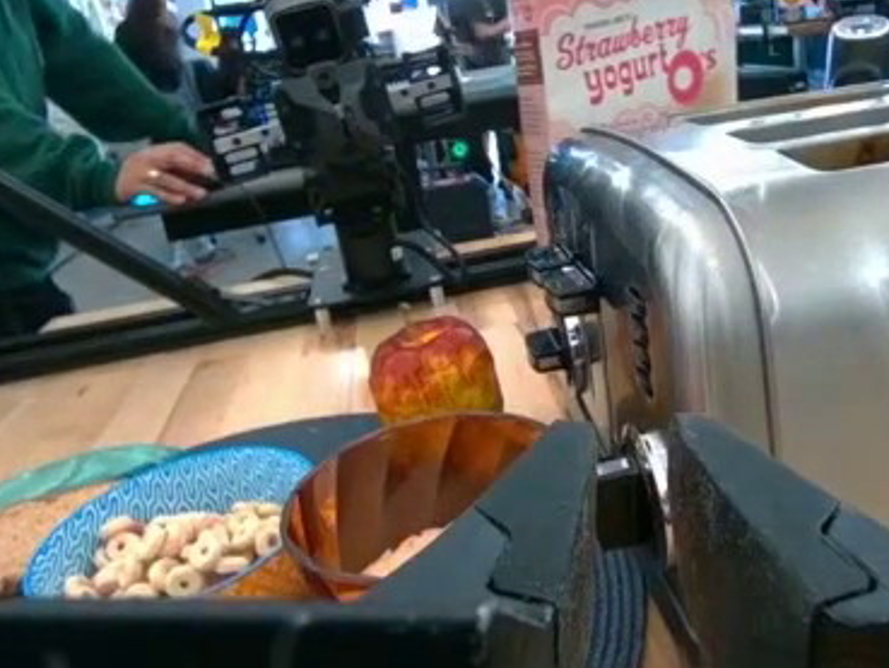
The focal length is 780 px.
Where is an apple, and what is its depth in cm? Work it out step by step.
Location: (434, 367)
Endpoints: (370, 375), (492, 361)
Apparent size = √((492 - 370)² + (375 - 361)²) = 123 px
True size ≈ 6.8 cm
Depth = focal length · true size / apparent size = 780 · 6.8 / 123 = 43.1 cm
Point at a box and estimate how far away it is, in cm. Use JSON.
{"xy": [622, 22], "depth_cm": 61.1}
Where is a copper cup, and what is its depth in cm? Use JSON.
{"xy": [413, 473], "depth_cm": 28.6}
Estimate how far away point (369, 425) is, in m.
0.519
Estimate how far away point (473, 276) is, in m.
0.761
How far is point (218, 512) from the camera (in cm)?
36.9
